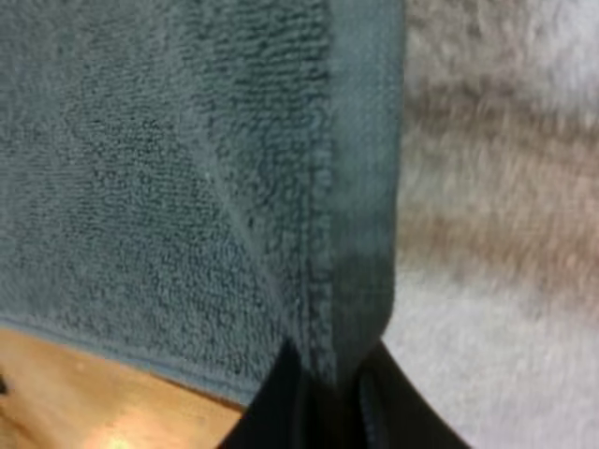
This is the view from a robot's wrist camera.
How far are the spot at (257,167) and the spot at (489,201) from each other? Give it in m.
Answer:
Around 0.06 meters
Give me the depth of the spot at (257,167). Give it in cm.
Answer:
Around 14 centimeters
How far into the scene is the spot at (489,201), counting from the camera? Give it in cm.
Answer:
Around 15 centimeters
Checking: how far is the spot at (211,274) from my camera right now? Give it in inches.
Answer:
Around 7 inches
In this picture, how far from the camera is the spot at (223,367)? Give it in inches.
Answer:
Around 7 inches
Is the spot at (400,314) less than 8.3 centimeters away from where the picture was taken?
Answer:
No
